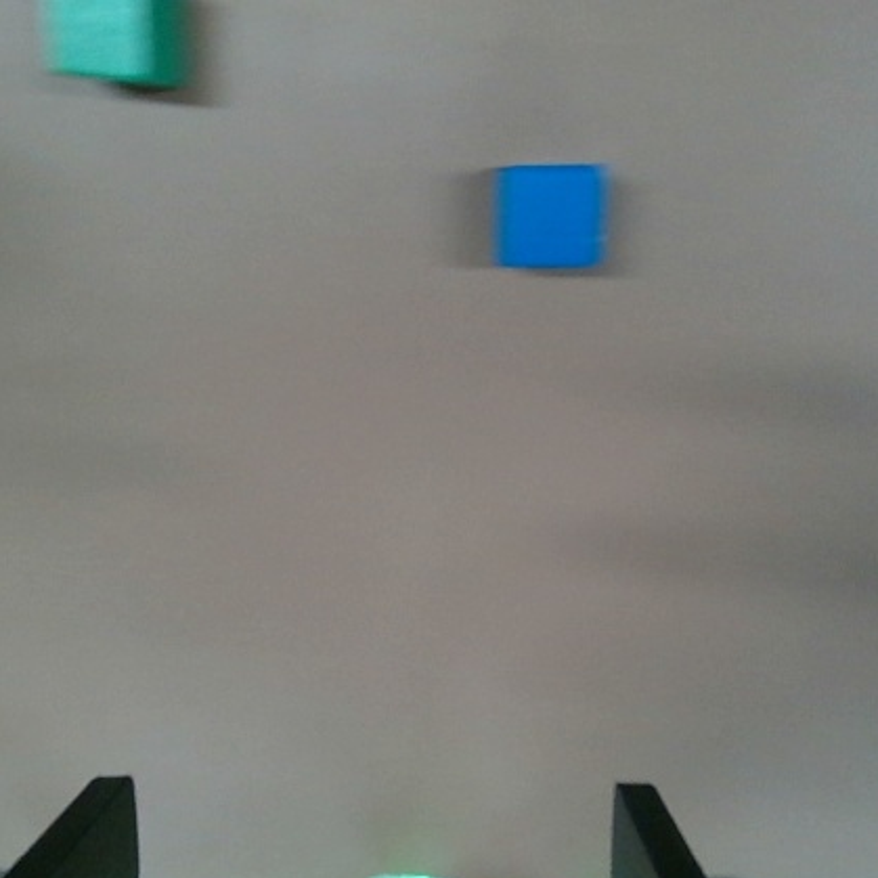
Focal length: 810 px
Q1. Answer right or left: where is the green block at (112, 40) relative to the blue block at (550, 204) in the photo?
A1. left

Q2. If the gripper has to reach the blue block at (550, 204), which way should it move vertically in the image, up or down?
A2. up

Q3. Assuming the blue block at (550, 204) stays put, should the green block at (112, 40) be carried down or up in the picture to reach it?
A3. down

